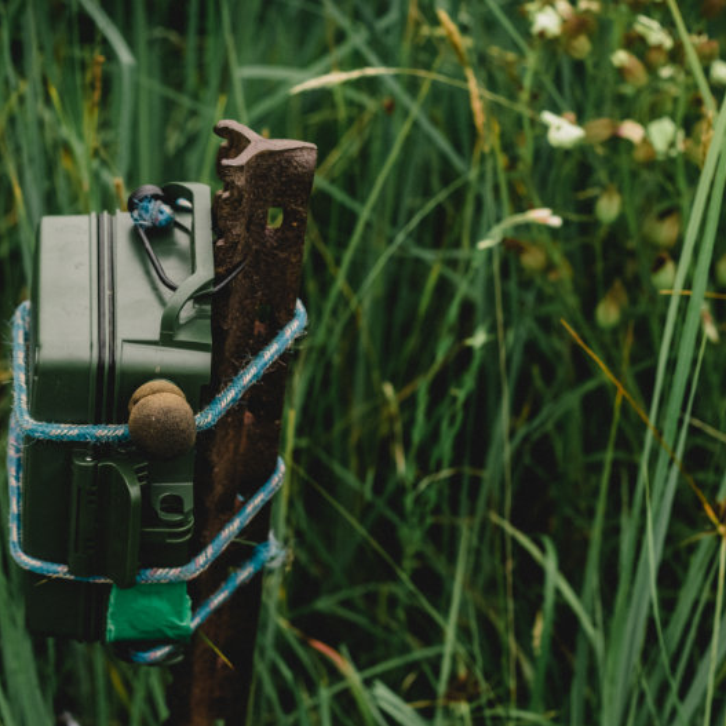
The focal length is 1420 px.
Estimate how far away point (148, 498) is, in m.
0.633
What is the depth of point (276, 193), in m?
0.636
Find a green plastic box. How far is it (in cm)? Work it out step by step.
Location: (97, 386)
Edge pixels: (97, 638), (126, 212)
Apparent size = √((126 − 97)² + (638 − 212)²) = 427 px
Actual size ≈ 19.0 cm
Distance from the camera = focal length × actual size ÷ apparent size = 1420 × 19.0 ÷ 427 = 63.2 cm
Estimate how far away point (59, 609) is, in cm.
67.2
